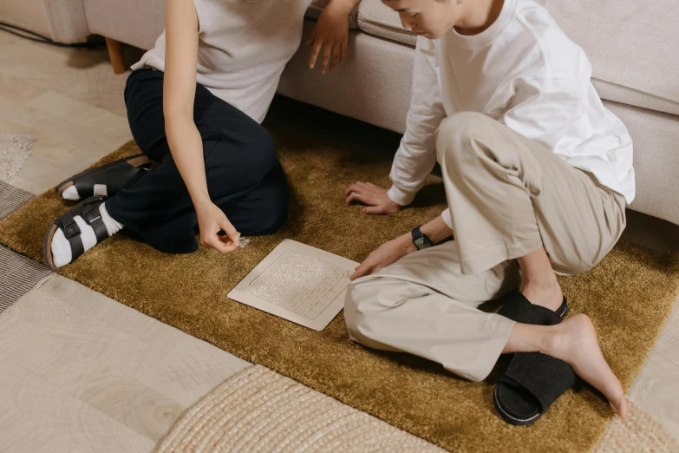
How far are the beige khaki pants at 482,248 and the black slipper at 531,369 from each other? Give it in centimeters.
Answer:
25.7
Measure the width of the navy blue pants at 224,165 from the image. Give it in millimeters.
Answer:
404
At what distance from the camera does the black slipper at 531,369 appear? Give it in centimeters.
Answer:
212.7
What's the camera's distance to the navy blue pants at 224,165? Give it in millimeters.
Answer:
2521
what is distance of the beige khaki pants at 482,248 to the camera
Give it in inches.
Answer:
82.6
